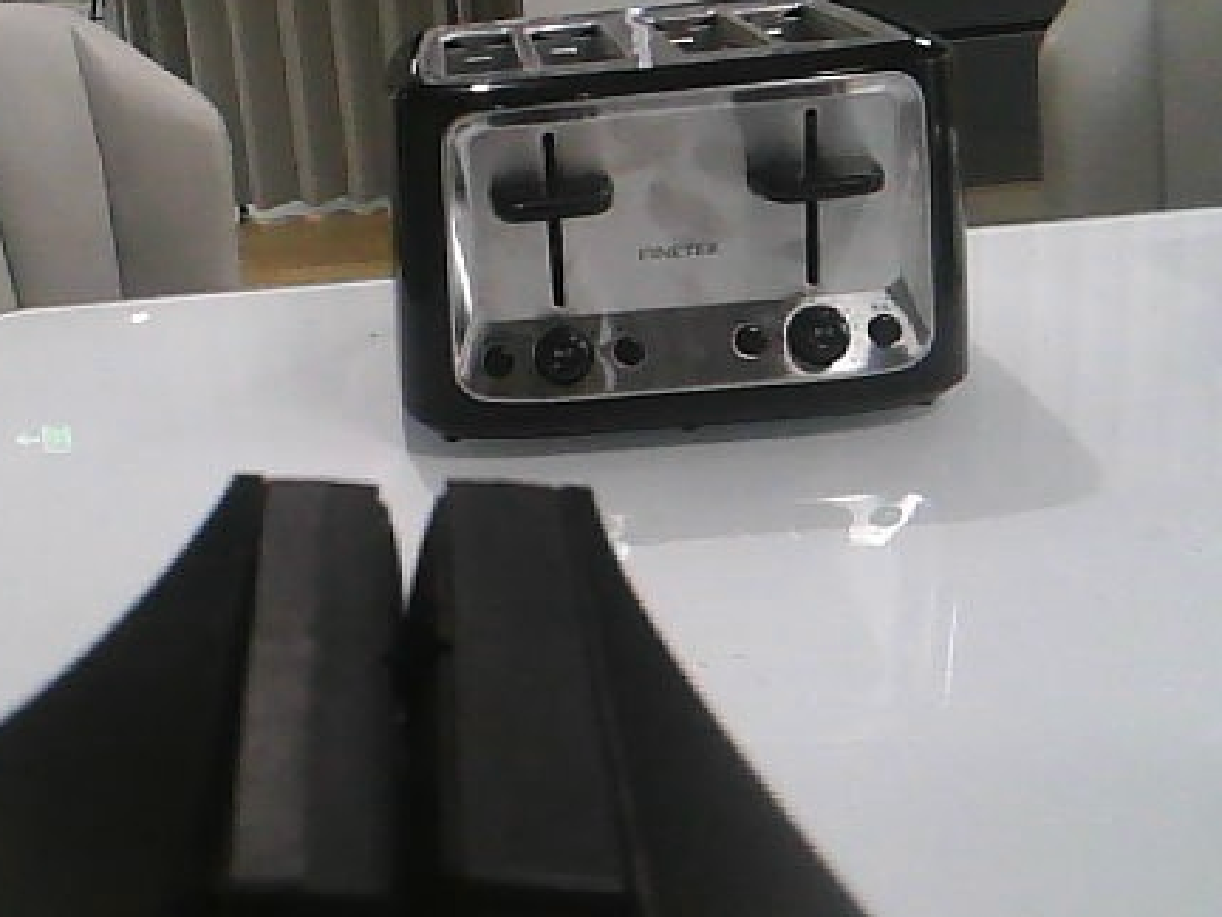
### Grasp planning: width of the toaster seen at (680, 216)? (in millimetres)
About 247 mm, judging by the image.

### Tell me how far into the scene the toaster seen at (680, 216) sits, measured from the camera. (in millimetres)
I'd estimate 618 mm.

